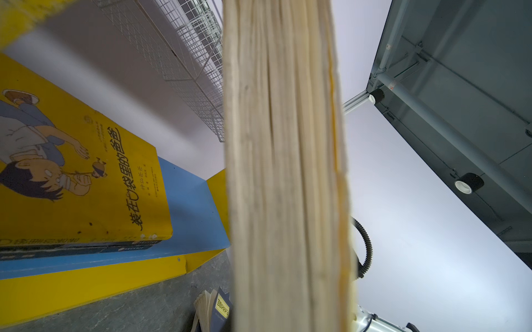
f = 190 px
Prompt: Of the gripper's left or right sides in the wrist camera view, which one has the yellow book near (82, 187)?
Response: left

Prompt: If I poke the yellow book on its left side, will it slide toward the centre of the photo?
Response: yes

